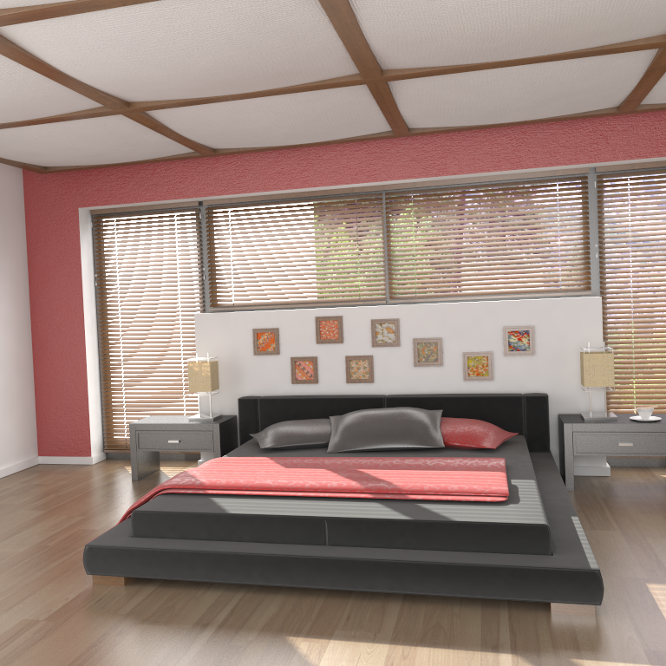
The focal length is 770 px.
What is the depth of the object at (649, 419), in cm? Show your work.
Edges: (629, 418), (661, 418)
Physical size ≈ 19.9 cm
Size in pixels = 661 - 629 = 32 px
Distance from the camera = focal length × physical size / size in pixels = 770 × 19.9 / 32 = 478.8 cm
